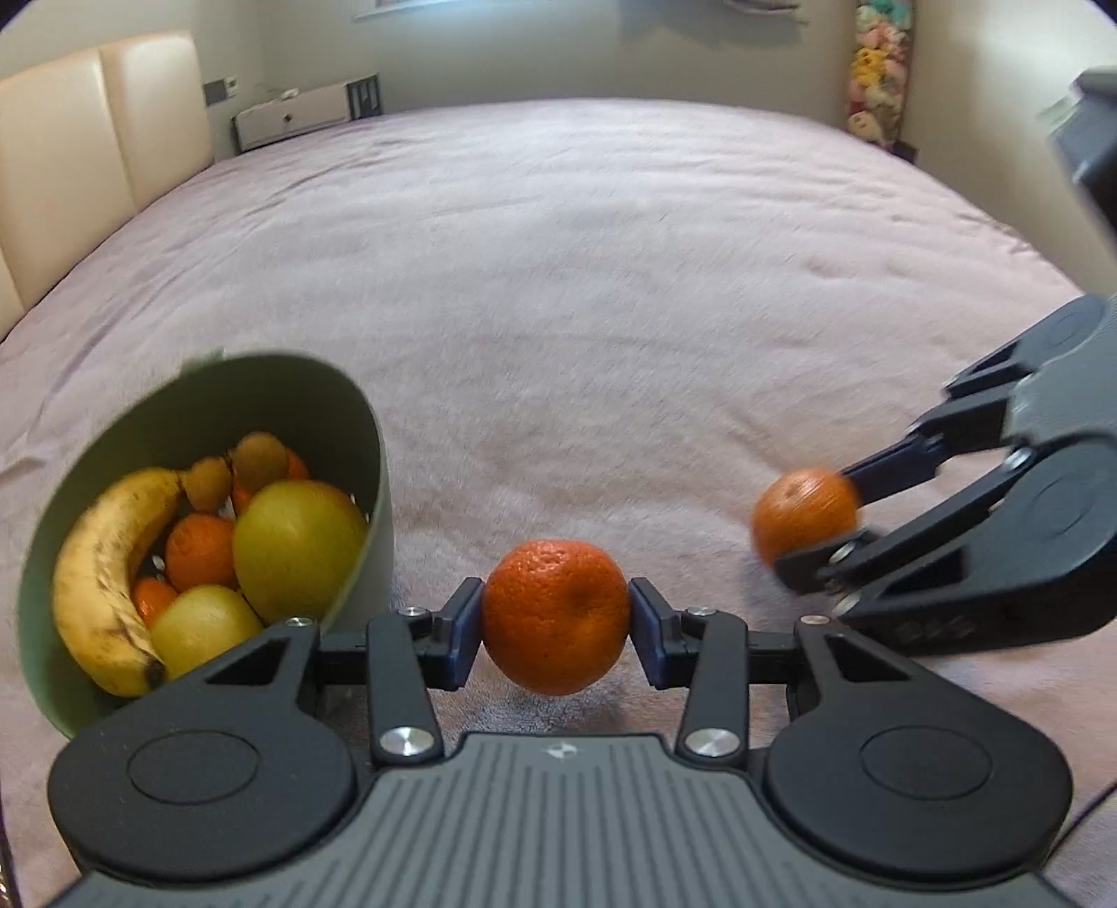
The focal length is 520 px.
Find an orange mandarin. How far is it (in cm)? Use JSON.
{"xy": [556, 615], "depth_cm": 12.6}
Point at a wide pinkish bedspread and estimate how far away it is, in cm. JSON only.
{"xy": [594, 294], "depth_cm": 38.3}
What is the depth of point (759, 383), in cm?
30.4
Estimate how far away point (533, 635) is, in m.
0.125
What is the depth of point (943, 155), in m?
1.407
